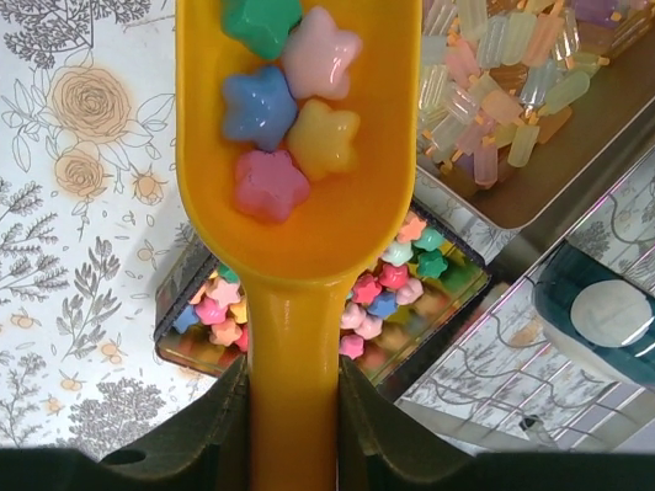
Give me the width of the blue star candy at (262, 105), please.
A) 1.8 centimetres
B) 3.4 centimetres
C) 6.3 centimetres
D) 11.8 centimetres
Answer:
A) 1.8 centimetres
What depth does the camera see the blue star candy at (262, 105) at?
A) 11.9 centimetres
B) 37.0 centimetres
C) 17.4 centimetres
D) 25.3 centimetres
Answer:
A) 11.9 centimetres
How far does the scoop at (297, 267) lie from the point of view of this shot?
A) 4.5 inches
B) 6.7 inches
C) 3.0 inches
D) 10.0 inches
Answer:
A) 4.5 inches
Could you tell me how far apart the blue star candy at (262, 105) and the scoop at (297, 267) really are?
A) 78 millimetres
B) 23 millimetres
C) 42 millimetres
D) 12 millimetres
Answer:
C) 42 millimetres
